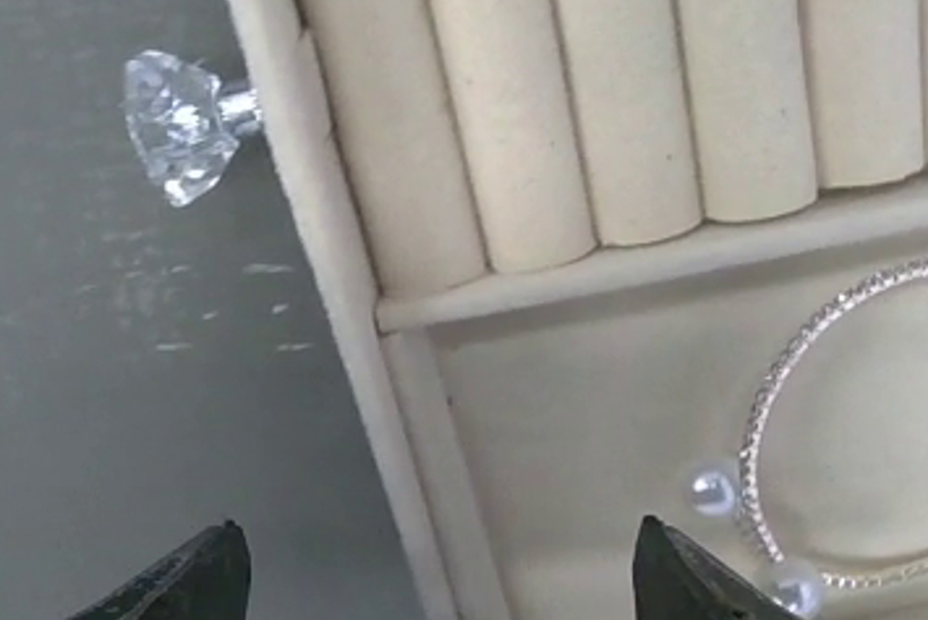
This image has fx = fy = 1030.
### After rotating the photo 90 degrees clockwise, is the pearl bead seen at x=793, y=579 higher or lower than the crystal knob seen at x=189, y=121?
lower

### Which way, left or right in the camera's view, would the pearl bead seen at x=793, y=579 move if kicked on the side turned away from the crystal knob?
left

